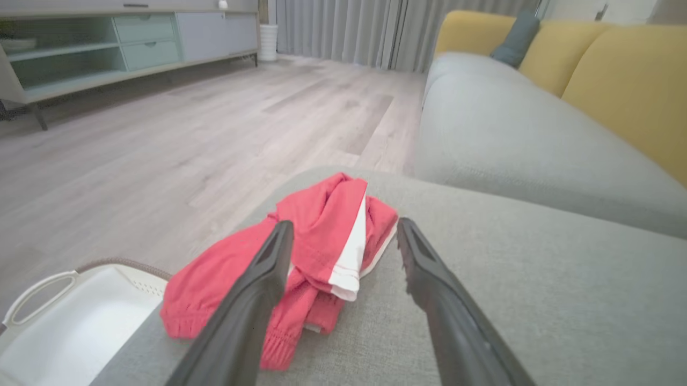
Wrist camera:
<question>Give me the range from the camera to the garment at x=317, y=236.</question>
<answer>7.5in</answer>
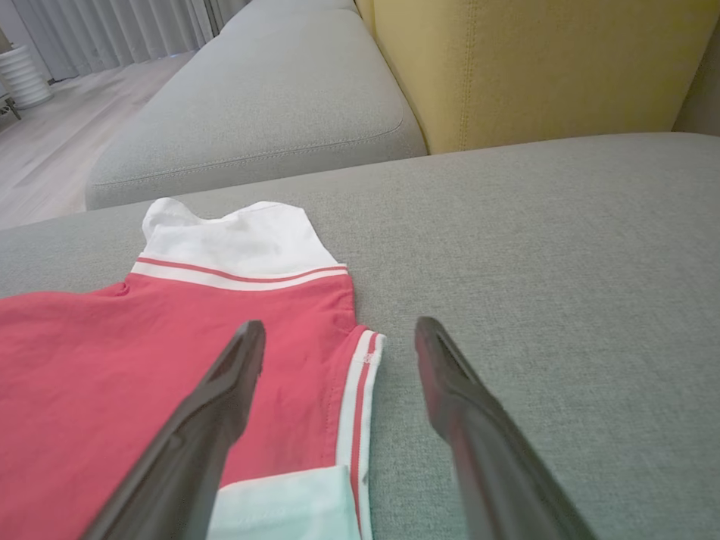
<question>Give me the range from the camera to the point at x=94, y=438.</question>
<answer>7.2in</answer>
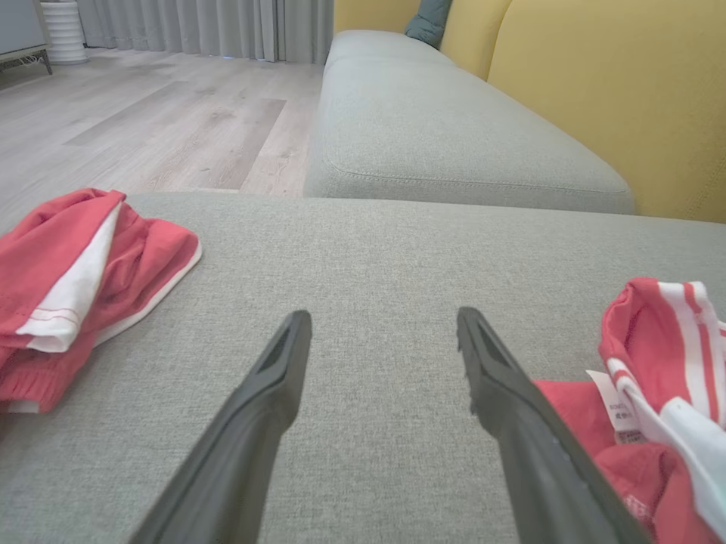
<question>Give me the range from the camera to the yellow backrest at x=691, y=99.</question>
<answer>21.9in</answer>
